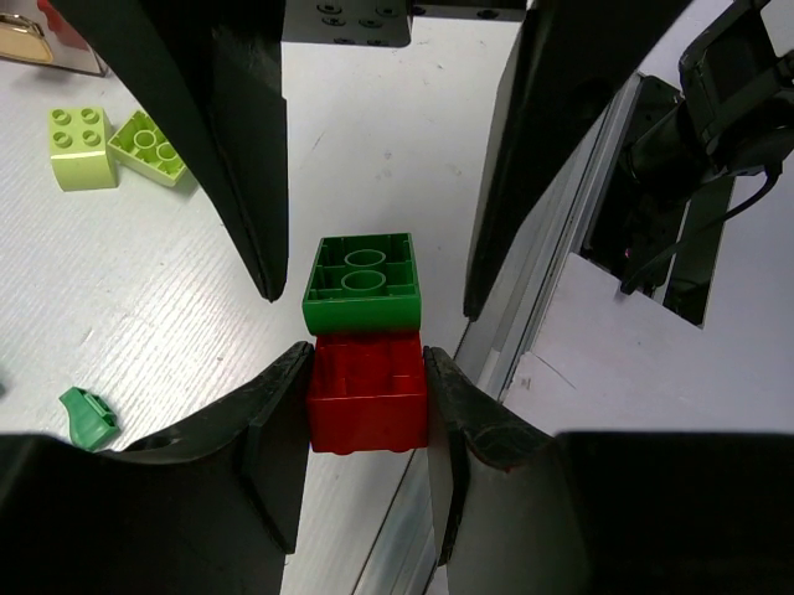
**Scrolling through this picture from its lower end, which of the green brick @ (362,290) or the red square plastic brick @ (367,391) do you come across first?**
the red square plastic brick

**Shove the red square plastic brick @ (367,391) toward the dark green lego @ (92,420): does it go left or right in this picture?**
left

**In a mirrored copy of this image, which would be further right, the green brick @ (362,290) or the dark green lego @ (92,420)?**
the dark green lego

